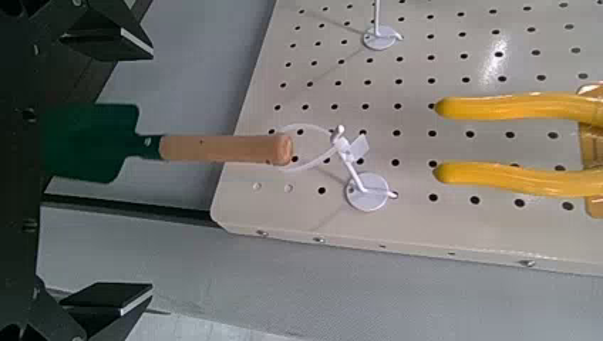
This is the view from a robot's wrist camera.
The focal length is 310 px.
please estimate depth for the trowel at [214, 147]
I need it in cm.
About 20.9 centimeters from the camera.
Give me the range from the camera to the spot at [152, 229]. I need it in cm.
Approximately 30.9 centimeters.
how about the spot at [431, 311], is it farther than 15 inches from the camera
No.
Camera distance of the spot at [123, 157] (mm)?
I'd say 367 millimeters.
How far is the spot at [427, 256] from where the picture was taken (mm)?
I'd estimate 235 millimeters.
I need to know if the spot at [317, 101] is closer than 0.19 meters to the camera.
No.
